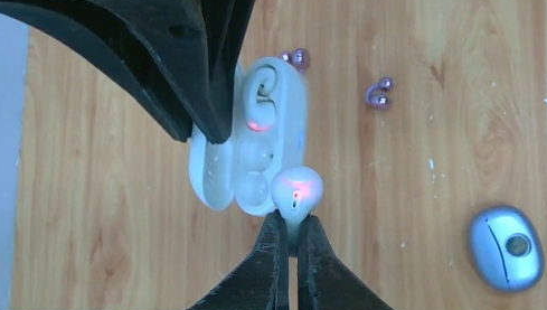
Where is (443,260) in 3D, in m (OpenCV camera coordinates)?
(0.136, 0.084, 0.376)

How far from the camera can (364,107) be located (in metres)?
0.423

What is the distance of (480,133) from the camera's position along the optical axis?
0.377 meters

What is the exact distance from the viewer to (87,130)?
0.564m

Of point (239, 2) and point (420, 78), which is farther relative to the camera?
point (420, 78)

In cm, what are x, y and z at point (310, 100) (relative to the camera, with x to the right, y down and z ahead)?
(3.5, -5.1, 45.3)

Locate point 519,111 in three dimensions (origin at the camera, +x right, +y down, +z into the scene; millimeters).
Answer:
(192, -34, 366)

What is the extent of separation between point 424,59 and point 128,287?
0.369m

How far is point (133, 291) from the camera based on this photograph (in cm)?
50.5

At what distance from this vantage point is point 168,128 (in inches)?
7.40

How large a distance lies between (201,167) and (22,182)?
491 millimetres

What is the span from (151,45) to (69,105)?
49.3cm

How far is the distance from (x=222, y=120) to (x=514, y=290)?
0.864 ft

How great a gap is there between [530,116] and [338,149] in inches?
6.19

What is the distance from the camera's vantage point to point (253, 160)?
20.4cm

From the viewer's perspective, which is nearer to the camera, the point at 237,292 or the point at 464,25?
the point at 237,292

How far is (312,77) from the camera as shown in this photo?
0.449 metres

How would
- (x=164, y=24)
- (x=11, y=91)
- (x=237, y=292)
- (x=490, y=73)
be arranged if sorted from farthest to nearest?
(x=11, y=91)
(x=490, y=73)
(x=164, y=24)
(x=237, y=292)

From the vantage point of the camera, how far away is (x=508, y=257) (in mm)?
331

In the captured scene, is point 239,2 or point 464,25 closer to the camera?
point 239,2

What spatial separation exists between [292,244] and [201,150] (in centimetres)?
8.2

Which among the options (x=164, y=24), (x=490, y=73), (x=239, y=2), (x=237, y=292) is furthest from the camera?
(x=490, y=73)

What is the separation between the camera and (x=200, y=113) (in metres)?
0.172
